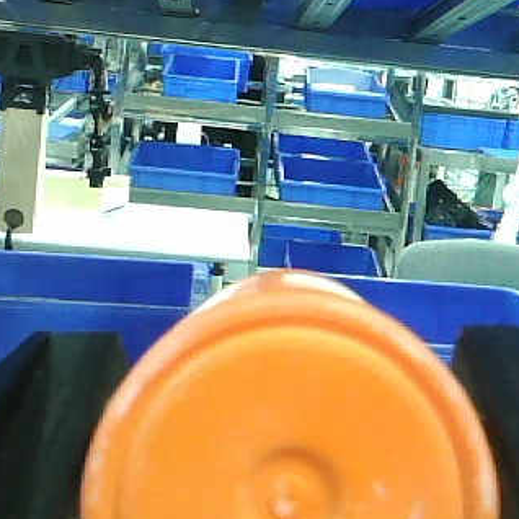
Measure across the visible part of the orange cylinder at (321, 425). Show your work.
Physical size ≈ 4.3 cm
Endpoints: (98, 425), (480, 425)
Apparent size = 480 − 98 = 382 px
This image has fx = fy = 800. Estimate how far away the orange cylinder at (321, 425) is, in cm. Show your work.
Distance from the camera = focal length × physical size / apparent size = 800 × 4.3 / 382 = 9.0 cm
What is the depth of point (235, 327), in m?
0.092
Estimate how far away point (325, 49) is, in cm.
100.5
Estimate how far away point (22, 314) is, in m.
0.605
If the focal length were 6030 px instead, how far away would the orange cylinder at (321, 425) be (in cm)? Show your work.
Distance from the camera = focal length × physical size / apparent size = 6030 × 4.3 / 382 = 67.9 cm
